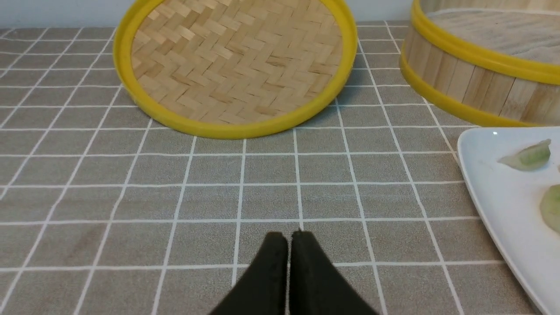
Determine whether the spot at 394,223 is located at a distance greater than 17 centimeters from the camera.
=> yes
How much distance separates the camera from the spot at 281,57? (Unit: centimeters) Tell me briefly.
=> The depth of the spot at 281,57 is 44.3 centimeters.
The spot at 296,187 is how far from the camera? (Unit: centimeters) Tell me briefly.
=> The estimated depth of the spot at 296,187 from the camera is 32.6 centimeters.
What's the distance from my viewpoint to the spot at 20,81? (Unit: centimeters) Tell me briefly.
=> The spot at 20,81 lies at roughly 44.9 centimeters from the camera.
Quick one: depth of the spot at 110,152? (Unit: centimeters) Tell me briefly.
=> From the lens, the spot at 110,152 is about 35.6 centimeters away.
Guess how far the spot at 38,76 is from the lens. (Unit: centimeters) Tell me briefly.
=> From the viewpoint of this photo, the spot at 38,76 is 45.6 centimeters away.
